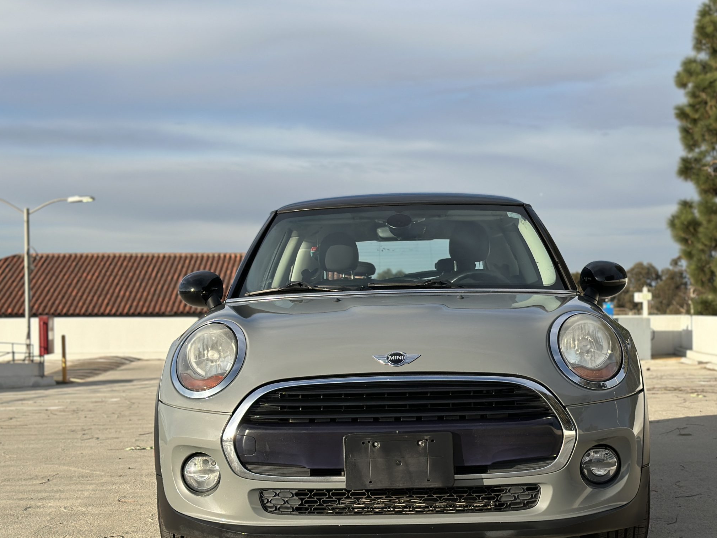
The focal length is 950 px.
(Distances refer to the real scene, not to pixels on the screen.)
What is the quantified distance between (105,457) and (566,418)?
5.08 metres

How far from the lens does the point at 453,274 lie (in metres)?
4.72

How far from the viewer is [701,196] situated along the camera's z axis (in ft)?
101

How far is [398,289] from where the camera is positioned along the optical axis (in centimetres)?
440

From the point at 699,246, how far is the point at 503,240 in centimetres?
2787

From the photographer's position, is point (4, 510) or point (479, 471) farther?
point (4, 510)

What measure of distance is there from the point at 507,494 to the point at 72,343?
4808 cm

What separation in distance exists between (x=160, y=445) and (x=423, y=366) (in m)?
1.08

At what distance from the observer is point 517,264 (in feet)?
15.5

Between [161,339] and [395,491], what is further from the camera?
[161,339]

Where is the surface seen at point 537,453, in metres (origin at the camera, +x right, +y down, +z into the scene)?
(0.65, 0.67, 3.42)

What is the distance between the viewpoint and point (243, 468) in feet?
11.4

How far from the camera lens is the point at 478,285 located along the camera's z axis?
14.7 ft

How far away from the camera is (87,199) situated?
30936 mm

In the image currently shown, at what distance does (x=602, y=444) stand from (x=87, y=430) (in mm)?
7459

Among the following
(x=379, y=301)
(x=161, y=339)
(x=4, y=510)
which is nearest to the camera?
(x=379, y=301)

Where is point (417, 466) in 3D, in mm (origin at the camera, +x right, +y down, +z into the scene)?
(211, 704, 3371)

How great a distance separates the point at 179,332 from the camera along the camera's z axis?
160ft

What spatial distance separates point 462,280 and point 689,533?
1.57 m

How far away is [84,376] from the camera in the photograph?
106 ft

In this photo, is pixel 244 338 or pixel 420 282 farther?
pixel 420 282

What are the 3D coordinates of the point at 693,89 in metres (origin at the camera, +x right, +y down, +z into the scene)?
(10.88, -5.82, 30.84)

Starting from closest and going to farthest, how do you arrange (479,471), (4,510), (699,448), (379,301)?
(479,471), (379,301), (4,510), (699,448)
